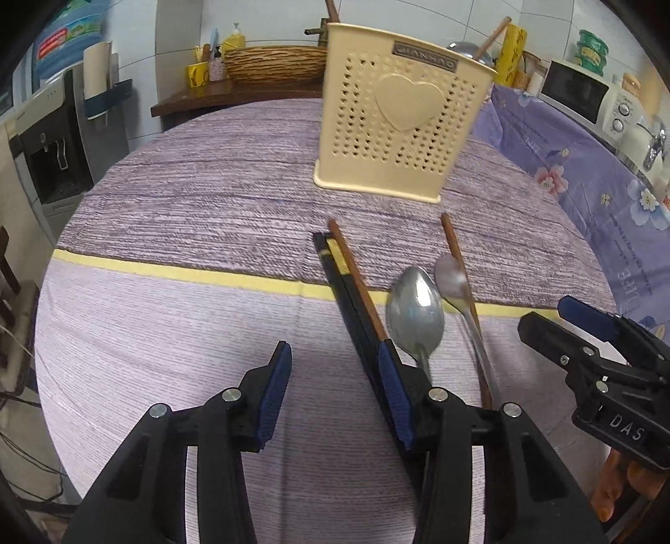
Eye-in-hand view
Question: In this picture, how far from the camera is the desk @ (168, 335)?
Answer: Approx. 12.5 centimetres

Question: Work out how far the surface at (278, 283) is from the camera's viewpoint.
Answer: Approx. 15.9 centimetres

Question: I want to know how far the surface at (433, 154) is from the camera.
Answer: Approx. 20.2 centimetres

Question: In terms of depth, which comes first from the camera: the surface at (426, 418) or the surface at (373, 80)?
Answer: The surface at (426, 418)

